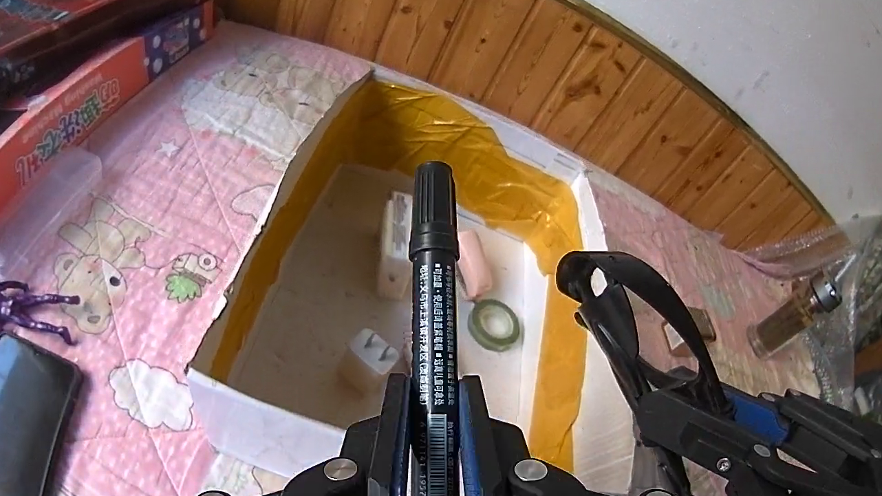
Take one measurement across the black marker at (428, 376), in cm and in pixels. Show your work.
Actual span ≈ 1.2 cm
Edges: (412, 377), (457, 376)
Apparent span = √((457 - 412)² + (377 - 376)²) = 45 px
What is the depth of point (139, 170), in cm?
32.6
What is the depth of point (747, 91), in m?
0.516
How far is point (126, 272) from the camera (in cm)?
27.0
